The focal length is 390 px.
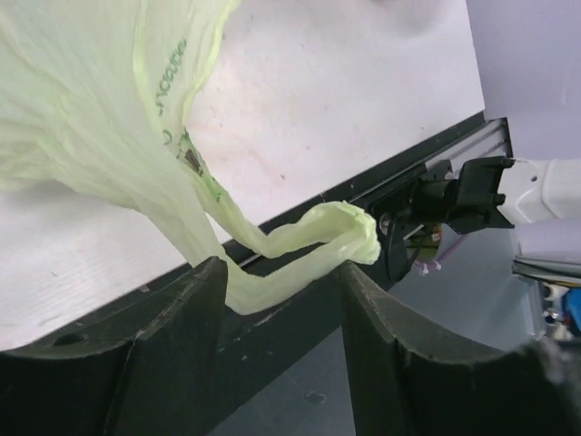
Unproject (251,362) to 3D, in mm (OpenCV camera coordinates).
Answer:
(-42, 157, 423)

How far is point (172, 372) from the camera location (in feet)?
0.29

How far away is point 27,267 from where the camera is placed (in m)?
0.30

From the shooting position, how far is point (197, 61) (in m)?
0.28

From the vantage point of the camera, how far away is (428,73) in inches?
23.65

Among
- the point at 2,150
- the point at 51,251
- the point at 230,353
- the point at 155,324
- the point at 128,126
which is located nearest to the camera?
the point at 155,324

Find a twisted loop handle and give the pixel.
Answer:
(311,242)

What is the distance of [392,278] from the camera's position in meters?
0.55

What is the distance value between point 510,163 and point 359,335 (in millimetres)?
440

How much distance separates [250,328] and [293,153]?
201 millimetres

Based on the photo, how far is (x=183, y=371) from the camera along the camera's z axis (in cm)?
9.7

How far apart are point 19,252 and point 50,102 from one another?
0.14 m

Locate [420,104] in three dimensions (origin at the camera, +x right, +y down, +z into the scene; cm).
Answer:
(19.7, -17.2, 59.4)

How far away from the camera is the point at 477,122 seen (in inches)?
27.38

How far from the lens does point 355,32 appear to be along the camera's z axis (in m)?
0.51

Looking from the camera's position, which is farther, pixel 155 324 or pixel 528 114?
pixel 528 114

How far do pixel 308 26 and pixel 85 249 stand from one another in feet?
1.12

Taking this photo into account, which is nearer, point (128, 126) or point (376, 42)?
point (128, 126)
